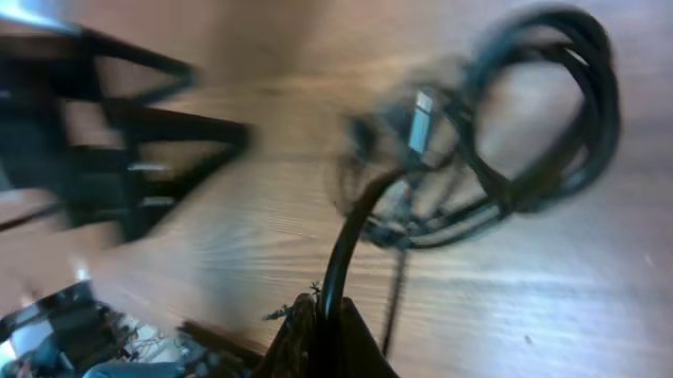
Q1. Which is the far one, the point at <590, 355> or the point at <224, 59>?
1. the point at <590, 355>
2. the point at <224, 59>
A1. 2. the point at <224, 59>

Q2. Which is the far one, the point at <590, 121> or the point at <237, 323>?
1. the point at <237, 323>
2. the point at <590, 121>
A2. 1. the point at <237, 323>

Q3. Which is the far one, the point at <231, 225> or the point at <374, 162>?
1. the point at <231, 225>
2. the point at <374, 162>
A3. 1. the point at <231, 225>

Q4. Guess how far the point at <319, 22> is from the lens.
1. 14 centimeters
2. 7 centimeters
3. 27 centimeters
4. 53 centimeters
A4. 3. 27 centimeters

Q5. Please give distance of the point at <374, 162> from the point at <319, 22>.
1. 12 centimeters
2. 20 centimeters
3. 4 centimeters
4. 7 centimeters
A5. 1. 12 centimeters

